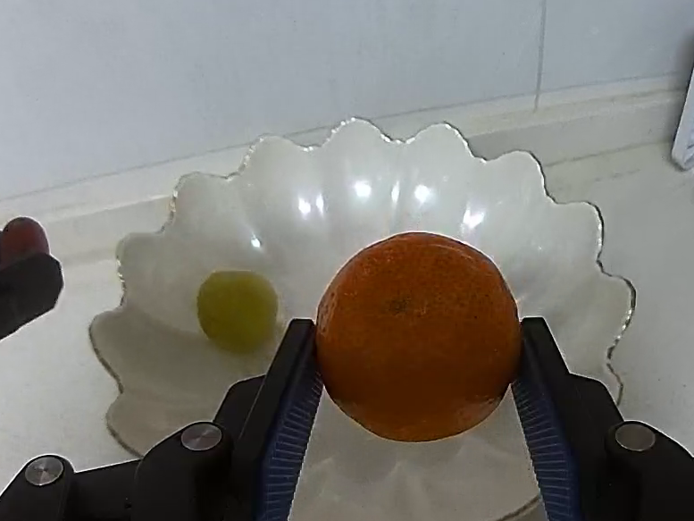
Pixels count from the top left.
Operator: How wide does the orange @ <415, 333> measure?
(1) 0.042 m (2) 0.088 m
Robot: 1
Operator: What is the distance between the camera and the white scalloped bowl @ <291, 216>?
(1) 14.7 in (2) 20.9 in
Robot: 1
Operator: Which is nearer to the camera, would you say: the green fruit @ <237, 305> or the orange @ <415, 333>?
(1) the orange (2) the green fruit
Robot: 1
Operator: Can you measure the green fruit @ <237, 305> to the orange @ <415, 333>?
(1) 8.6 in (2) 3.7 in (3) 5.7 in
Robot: 1
